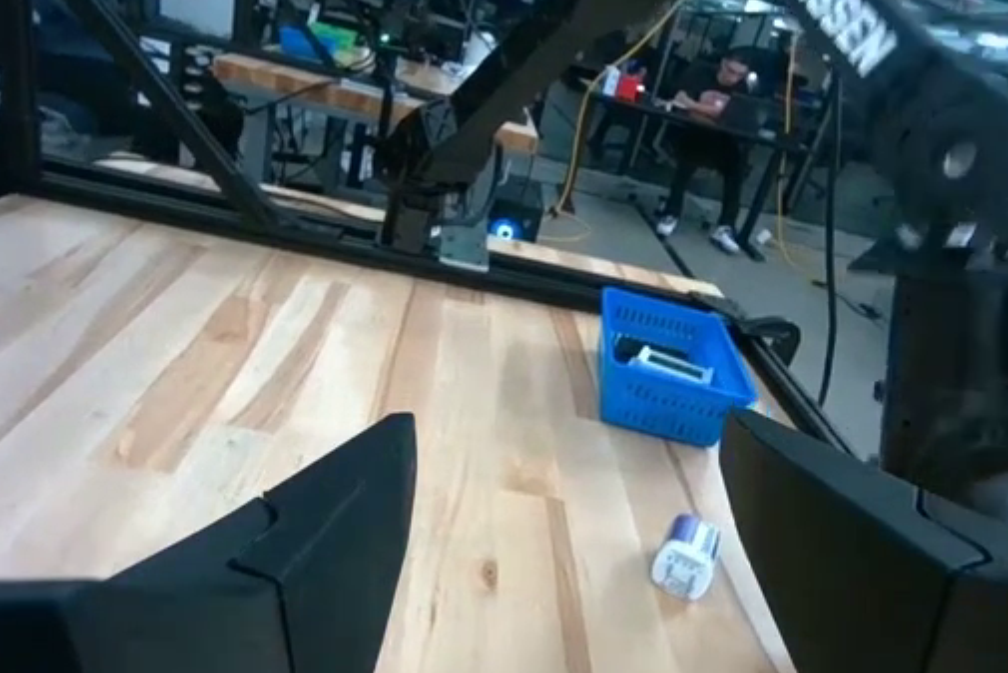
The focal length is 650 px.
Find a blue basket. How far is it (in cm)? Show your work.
Location: (653, 402)
Edge pixels: (599, 352), (756, 394)
Size in pixels = sqrt((756 - 599)^2 + (394 - 352)^2) = 163 px
Physical size: about 12.0 cm
Depth = focal length * physical size / size in pixels = 650 * 12.0 / 163 = 47.9 cm
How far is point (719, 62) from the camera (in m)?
4.030
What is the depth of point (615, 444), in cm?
47.6
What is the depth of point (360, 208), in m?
0.739
